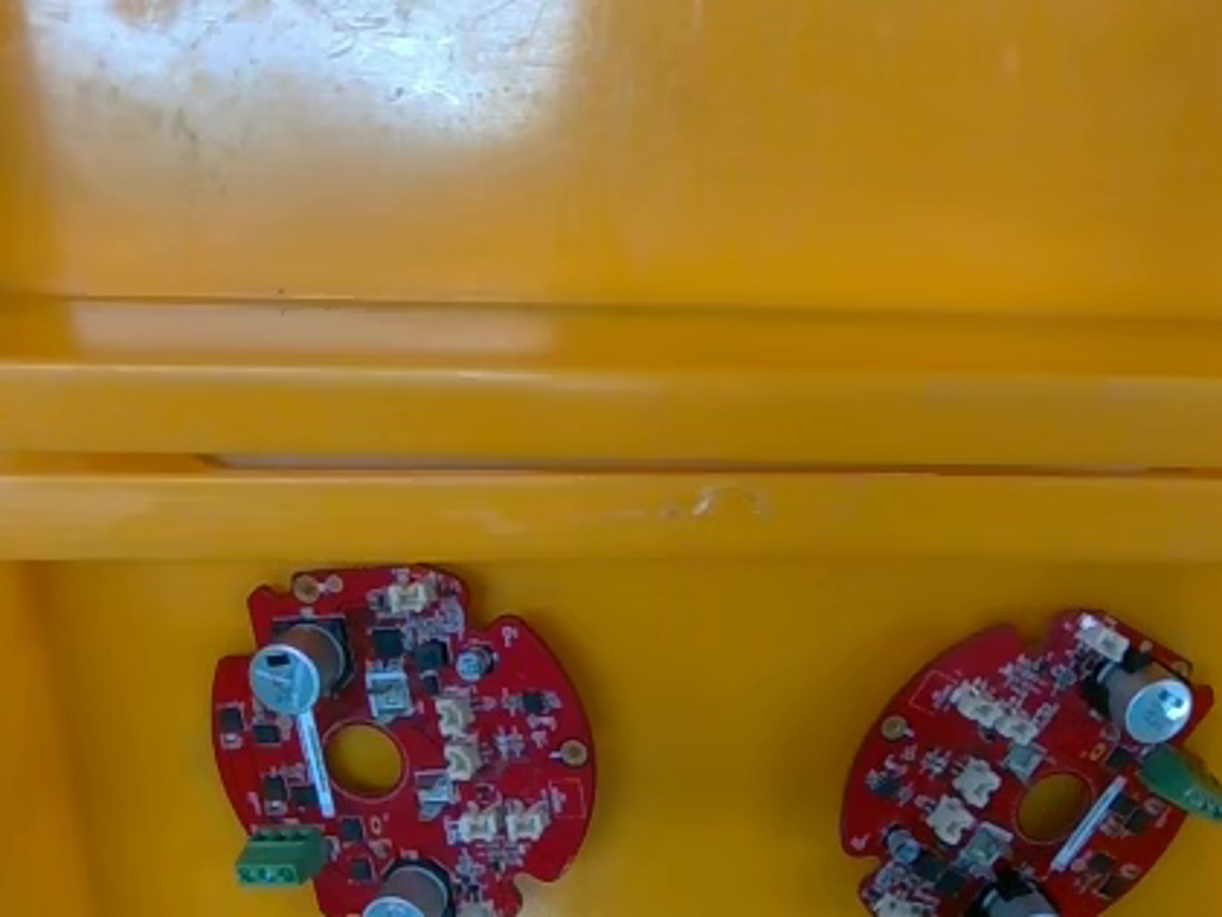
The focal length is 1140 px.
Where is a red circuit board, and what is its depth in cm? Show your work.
Location: (1023, 718)
Opposite edges: (842, 826), (1146, 750)
Span in pixels = sqrt((1146 - 842)^2 + (826 - 750)^2) = 313 px
Physical span ≈ 7.5 cm
Distance from the camera = focal length * physical span / span in pixels = 1140 * 7.5 / 313 = 27.3 cm
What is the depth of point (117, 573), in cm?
25.6
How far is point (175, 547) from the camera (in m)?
0.189
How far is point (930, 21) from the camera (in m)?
0.224
